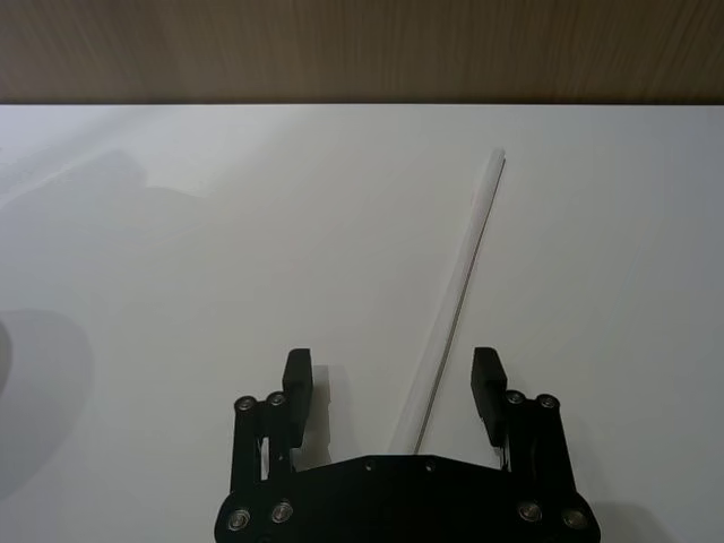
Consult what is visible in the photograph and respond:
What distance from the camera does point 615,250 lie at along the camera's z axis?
22.7 centimetres

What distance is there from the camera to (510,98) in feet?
1.015

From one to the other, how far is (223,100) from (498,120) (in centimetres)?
19.8

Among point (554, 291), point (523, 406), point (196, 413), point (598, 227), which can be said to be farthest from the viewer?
point (598, 227)

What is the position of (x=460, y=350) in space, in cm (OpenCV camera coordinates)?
(4.2, 3.4, 19.1)

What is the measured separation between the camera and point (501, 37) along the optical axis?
0.279 m

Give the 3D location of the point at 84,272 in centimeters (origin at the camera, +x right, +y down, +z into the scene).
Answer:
(-14.3, 0.0, 22.5)

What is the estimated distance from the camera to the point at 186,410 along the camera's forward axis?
0.576 feet

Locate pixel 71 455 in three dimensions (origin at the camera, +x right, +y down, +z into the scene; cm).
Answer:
(-11.0, 6.9, 16.6)

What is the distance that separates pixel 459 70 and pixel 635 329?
0.198 metres

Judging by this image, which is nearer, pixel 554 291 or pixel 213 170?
pixel 554 291

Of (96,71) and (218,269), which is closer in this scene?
(218,269)

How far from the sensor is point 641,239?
23.0 cm

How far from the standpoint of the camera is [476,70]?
29.6 centimetres

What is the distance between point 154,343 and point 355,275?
9.6 cm

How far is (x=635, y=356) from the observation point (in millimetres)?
187

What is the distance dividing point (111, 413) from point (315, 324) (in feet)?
0.291

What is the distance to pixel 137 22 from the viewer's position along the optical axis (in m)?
0.286

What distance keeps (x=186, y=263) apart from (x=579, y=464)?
0.644 feet

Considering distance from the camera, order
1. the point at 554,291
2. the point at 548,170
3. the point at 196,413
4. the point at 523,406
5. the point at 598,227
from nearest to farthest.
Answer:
the point at 523,406 < the point at 196,413 < the point at 554,291 < the point at 598,227 < the point at 548,170

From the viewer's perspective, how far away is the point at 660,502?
15.0 centimetres

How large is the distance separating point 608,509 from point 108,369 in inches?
7.87

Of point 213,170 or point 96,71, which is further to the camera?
point 96,71
